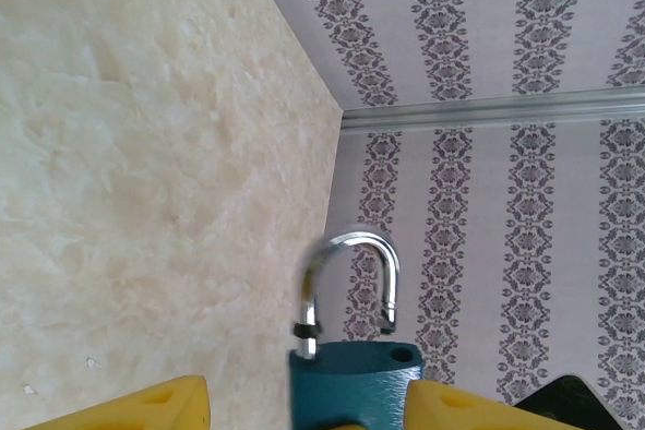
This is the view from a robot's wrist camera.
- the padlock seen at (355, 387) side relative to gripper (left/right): right
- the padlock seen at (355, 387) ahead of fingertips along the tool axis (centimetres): 2
